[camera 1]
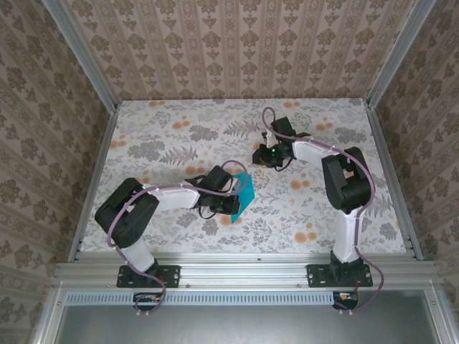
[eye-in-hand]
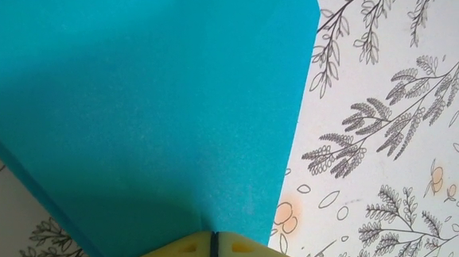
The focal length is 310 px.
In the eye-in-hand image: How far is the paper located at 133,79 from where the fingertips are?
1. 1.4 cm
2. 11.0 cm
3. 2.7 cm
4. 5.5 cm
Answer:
4.
